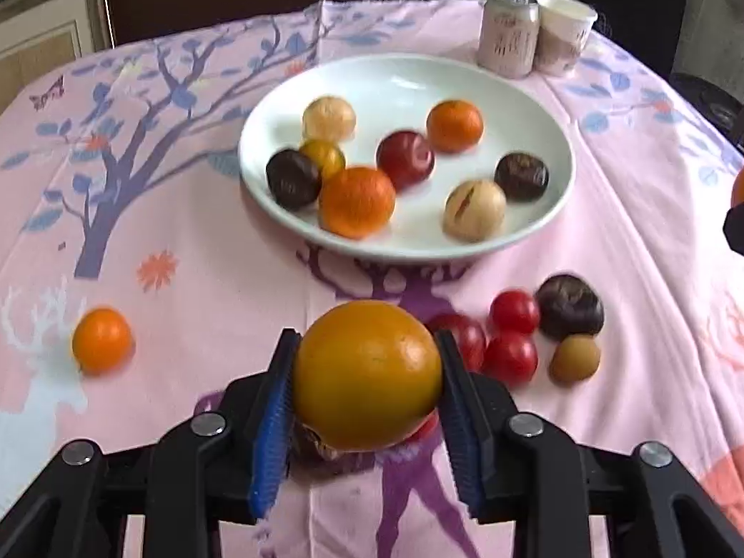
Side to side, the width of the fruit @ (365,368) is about 3 cm.
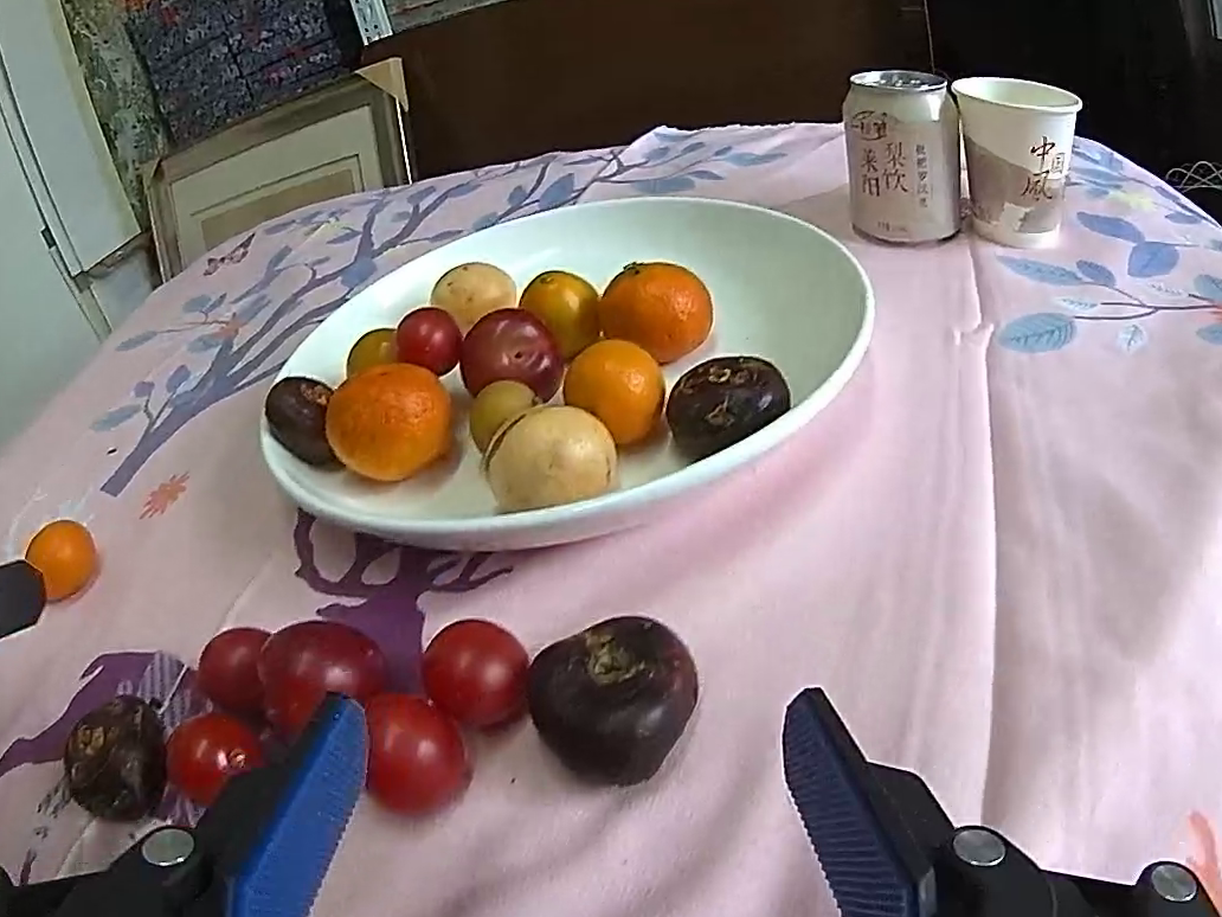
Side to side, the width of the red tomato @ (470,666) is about 3 cm.
